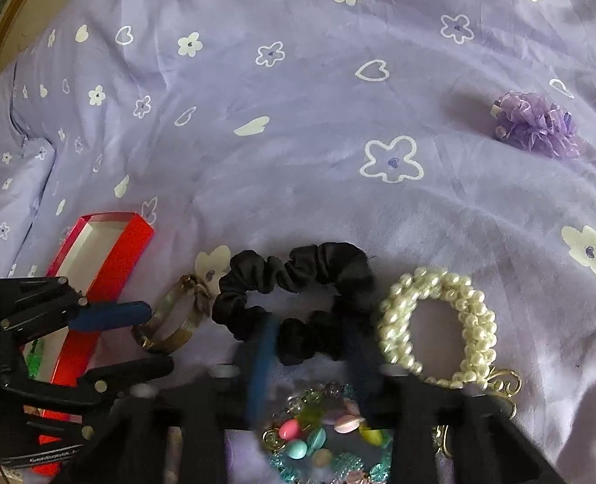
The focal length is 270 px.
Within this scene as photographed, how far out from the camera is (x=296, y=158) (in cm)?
19.5

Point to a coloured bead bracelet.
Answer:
[327, 436]

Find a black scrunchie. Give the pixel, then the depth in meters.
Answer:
[296, 275], 0.125 meters

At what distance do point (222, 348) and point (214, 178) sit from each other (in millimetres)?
145

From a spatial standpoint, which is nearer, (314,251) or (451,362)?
(451,362)

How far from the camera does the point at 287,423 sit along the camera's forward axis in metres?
0.099

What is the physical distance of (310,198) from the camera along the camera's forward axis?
16.8 cm

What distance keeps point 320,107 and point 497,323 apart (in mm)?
223

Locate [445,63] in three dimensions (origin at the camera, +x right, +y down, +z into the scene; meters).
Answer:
(0.155, -0.194, 0.208)

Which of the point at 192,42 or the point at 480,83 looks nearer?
the point at 480,83

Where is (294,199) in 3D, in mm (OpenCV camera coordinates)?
(-2, -27, 172)

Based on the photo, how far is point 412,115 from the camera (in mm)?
189

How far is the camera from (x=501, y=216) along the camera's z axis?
0.373 feet

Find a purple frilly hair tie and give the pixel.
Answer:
(536,122)

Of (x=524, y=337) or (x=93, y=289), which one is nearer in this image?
(x=524, y=337)

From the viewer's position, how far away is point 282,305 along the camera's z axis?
138 mm

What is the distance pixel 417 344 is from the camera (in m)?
0.101

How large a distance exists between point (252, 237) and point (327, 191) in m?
0.055

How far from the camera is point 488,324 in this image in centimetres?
8.7

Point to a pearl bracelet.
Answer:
(440, 323)

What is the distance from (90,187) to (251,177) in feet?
1.275
